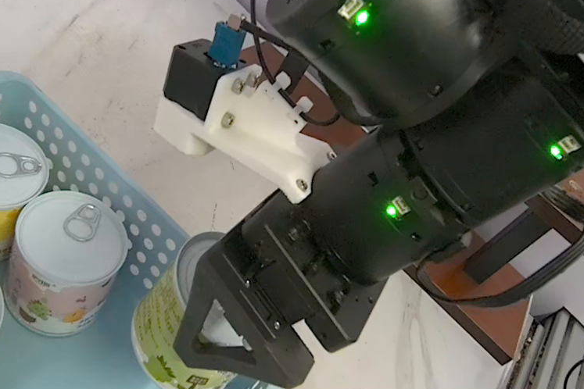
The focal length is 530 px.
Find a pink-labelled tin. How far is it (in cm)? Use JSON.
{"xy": [67, 237], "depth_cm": 35.9}
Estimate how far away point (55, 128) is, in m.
0.402
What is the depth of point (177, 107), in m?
0.260
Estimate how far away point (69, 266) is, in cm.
34.5
